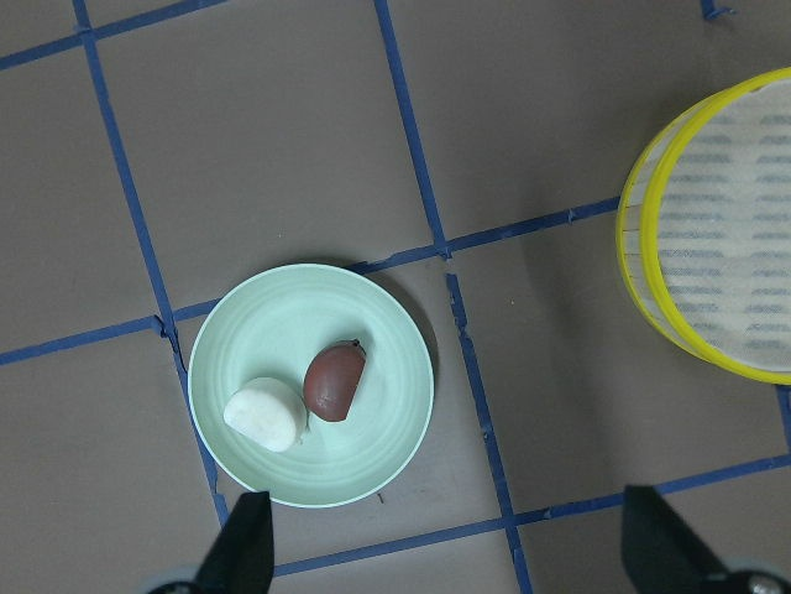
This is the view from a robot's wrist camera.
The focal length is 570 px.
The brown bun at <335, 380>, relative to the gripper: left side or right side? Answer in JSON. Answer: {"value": "left"}
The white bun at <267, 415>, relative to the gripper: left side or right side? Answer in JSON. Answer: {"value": "left"}
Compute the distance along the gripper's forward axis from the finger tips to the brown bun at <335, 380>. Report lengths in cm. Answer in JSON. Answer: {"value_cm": 28.4}
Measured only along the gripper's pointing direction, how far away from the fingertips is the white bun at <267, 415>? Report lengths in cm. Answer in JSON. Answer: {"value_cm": 28.9}
